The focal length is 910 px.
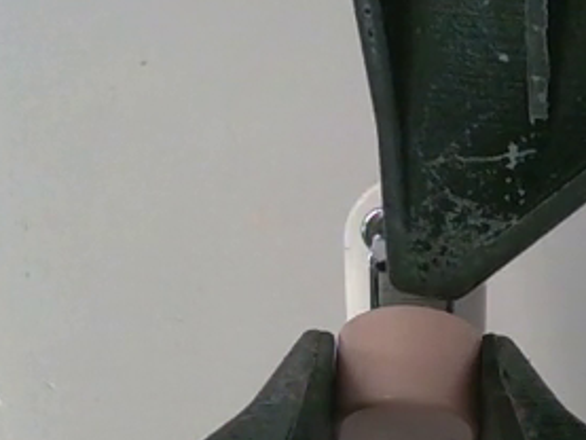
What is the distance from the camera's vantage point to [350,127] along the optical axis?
1.014 feet

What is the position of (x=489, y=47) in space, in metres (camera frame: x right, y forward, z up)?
(0.026, 0.117, 0.022)

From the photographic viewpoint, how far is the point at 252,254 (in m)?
0.307

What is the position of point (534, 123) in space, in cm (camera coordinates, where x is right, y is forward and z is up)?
(3.2, 11.8, 1.3)

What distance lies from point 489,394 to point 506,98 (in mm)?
39

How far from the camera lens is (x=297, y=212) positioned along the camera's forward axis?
30.8 centimetres

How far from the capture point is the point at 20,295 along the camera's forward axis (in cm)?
30.4

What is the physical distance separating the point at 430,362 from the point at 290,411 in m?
0.027

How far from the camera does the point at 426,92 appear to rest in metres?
0.124

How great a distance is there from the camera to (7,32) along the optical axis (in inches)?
12.05

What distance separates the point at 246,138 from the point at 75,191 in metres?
0.057

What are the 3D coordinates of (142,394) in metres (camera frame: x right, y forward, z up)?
(-0.047, 0.305, -0.057)

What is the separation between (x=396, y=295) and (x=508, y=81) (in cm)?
4.9

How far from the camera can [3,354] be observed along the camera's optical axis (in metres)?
0.303

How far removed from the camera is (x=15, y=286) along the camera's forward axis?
0.304 m

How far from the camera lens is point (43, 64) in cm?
30.6

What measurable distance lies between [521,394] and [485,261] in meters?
0.027
